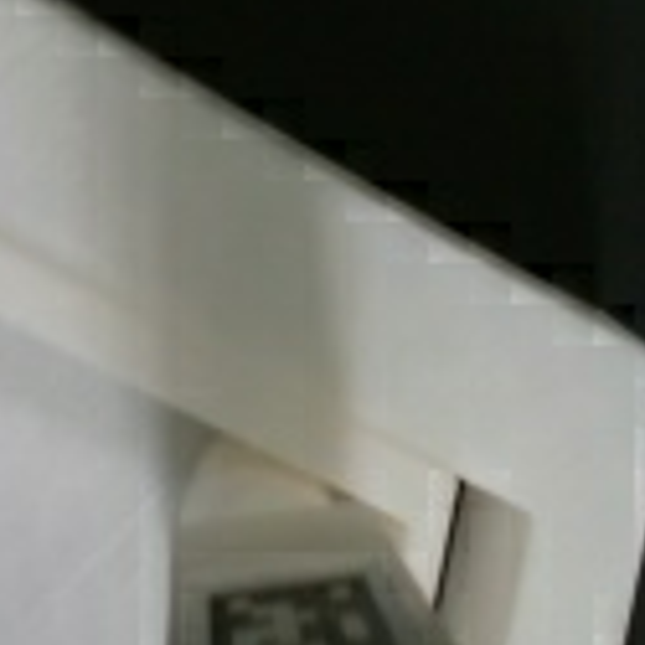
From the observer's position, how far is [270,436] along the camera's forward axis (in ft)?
0.423

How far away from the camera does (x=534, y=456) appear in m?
0.136

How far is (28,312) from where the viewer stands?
0.122m

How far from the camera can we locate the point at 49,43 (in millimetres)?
117

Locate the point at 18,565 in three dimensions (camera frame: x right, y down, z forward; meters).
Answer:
(-0.058, 0.026, 0.151)

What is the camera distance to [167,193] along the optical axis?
0.401 feet

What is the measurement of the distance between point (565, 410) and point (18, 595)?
10.1 centimetres

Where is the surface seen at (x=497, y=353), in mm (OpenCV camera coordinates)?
(28, 3, 133)

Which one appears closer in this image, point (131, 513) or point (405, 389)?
point (405, 389)

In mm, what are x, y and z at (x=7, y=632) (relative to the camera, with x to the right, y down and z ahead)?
(-60, 33, 153)

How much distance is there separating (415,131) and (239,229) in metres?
0.045

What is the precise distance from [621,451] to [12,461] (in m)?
0.108

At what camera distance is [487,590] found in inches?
5.66

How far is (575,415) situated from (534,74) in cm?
4.1

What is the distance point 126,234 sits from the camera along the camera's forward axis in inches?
4.81

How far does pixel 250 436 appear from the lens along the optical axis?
12.8 cm

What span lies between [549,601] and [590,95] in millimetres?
56

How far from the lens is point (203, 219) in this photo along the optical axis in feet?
0.405

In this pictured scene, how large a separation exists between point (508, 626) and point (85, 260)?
0.078m

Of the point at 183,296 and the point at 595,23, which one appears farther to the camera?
the point at 595,23

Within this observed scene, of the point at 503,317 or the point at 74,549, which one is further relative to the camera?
the point at 74,549
